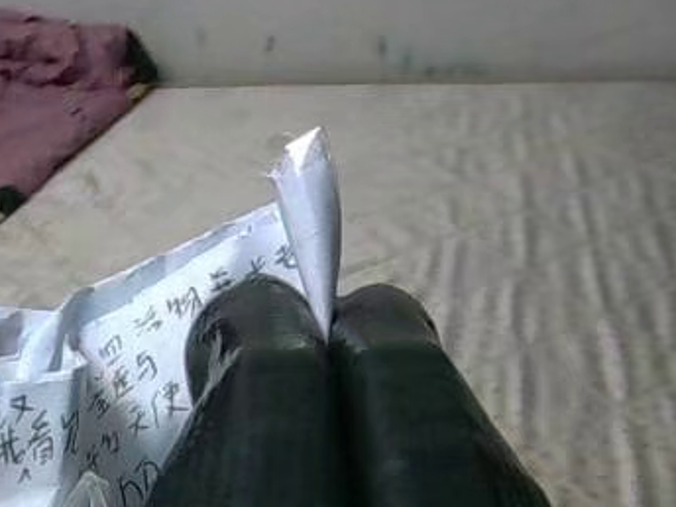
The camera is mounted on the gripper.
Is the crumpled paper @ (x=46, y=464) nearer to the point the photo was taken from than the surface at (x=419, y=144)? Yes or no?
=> yes
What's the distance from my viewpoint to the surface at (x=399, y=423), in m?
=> 0.070 m
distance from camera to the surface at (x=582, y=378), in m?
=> 0.675 m
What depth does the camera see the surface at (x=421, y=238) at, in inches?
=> 34.6 in
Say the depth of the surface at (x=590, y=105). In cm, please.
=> 114.6 cm
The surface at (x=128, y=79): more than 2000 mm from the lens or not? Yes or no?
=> no
